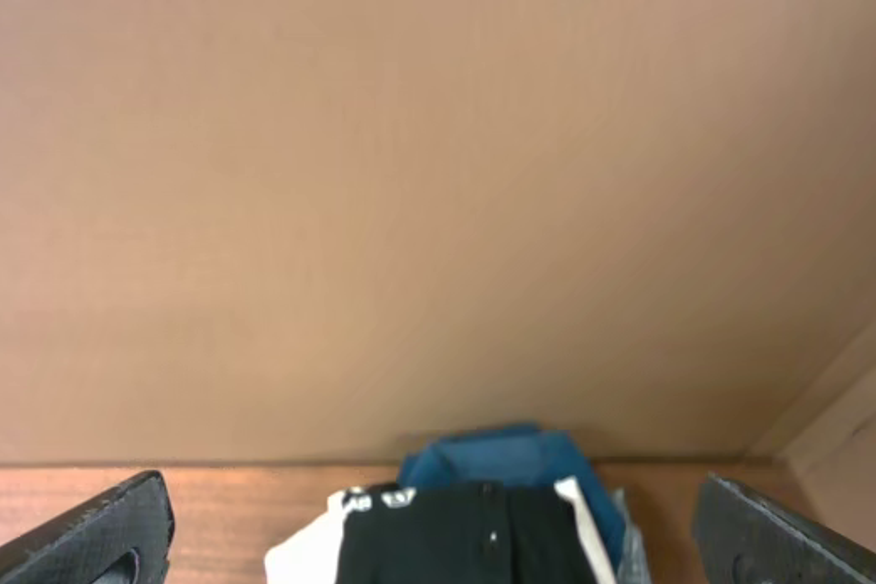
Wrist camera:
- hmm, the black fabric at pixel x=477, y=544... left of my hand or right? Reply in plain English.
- For alignment with the black fabric, the direction of travel is right.
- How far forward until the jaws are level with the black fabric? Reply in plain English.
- The approach depth from the fingertips to the black fabric is about 17.7 cm.
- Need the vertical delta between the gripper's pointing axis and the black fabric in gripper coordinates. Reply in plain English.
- In the eye-in-hand camera, the up/down gap between the gripper's aim and the black fabric is 21.2 cm down.
